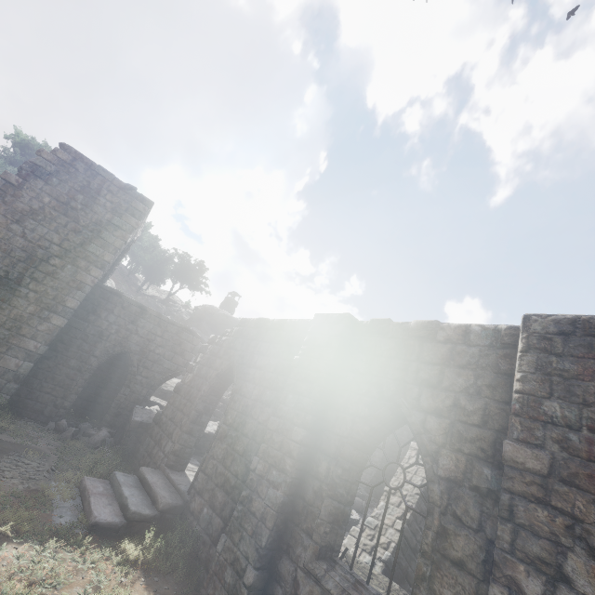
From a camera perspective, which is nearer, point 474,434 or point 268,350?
point 474,434

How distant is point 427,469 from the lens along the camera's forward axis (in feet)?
16.4

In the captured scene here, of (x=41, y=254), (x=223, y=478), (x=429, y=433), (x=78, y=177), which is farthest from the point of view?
(x=78, y=177)

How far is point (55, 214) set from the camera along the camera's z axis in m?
12.7

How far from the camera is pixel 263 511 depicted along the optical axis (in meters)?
6.28

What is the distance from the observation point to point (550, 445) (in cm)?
386

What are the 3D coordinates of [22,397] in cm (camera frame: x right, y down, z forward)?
(-1149, 418, 1244)

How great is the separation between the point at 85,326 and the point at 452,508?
1546 centimetres

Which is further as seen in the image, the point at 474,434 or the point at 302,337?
the point at 302,337

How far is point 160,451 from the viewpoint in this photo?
11047mm

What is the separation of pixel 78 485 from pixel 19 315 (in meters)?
7.36

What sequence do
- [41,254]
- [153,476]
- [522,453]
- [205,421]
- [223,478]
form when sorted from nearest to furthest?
1. [522,453]
2. [223,478]
3. [153,476]
4. [205,421]
5. [41,254]

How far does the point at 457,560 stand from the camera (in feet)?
13.6

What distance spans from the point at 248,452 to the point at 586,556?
668 centimetres

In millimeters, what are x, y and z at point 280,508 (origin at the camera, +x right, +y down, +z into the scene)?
(-351, 4297, 6070)

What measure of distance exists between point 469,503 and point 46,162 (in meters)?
17.9

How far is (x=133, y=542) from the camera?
698 centimetres

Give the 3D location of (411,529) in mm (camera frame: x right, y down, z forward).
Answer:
(3568, 7267, 9320)

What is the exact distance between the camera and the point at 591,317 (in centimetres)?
428

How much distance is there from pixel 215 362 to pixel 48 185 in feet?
34.2

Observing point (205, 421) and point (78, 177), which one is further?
point (78, 177)

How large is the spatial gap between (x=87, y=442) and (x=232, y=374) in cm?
712

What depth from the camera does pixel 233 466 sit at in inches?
320
